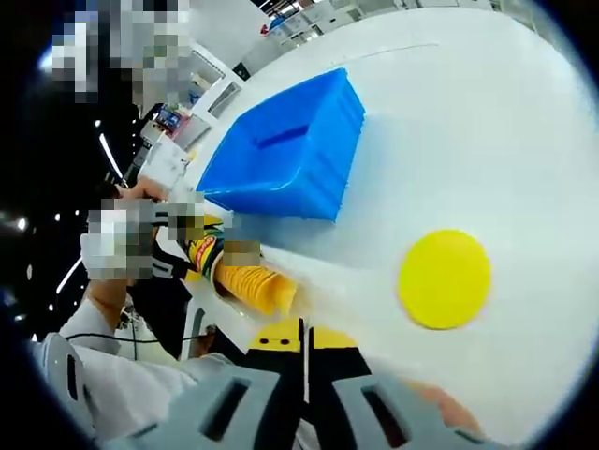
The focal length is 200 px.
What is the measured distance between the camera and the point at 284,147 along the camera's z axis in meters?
0.29

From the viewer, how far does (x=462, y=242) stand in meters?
0.11

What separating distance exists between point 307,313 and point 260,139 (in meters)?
0.29

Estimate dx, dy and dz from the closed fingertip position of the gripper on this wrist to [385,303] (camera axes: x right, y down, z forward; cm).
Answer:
(4.6, 0.4, 0.6)

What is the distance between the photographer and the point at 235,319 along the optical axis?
0.22 m

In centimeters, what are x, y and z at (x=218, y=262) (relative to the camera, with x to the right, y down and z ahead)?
(-9.2, 3.7, 18.3)

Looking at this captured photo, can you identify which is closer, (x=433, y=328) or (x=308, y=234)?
(x=433, y=328)

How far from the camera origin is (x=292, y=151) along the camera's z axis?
27.8cm

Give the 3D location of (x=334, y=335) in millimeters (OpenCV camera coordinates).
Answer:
(13, 55, 87)

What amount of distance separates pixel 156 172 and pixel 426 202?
45.97 inches

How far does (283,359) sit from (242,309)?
0.18 m

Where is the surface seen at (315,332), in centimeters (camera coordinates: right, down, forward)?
(0.3, 5.5, 9.0)

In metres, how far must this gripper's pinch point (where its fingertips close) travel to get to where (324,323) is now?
0.04

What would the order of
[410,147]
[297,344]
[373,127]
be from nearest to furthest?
1. [297,344]
2. [410,147]
3. [373,127]

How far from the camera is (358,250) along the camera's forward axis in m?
0.16

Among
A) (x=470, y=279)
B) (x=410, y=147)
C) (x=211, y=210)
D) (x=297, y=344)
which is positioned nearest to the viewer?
(x=297, y=344)

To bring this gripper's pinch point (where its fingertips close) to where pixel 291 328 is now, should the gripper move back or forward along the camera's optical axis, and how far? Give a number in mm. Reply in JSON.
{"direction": "back", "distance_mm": 38}

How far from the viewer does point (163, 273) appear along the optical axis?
223 millimetres

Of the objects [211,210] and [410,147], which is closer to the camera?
[410,147]

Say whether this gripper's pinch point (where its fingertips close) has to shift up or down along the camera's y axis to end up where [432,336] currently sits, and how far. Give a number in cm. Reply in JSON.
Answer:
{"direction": "down", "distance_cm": 2.2}

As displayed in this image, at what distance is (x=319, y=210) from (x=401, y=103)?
0.583 feet

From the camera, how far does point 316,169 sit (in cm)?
15.5

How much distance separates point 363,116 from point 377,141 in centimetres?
5.3

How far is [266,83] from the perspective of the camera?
61.9cm

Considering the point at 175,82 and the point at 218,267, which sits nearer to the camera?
the point at 218,267

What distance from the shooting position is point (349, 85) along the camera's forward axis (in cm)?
18.3
